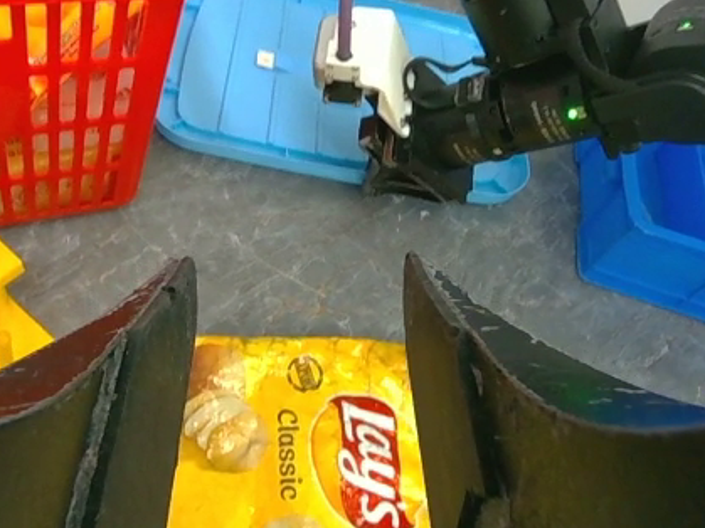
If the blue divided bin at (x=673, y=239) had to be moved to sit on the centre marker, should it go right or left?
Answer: left
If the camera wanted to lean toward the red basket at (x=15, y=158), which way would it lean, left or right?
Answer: left
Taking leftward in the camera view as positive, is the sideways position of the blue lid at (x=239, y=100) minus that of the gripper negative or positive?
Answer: positive
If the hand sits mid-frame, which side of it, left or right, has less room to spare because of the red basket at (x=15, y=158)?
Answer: left
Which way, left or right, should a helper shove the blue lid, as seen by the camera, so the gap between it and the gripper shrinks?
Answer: right
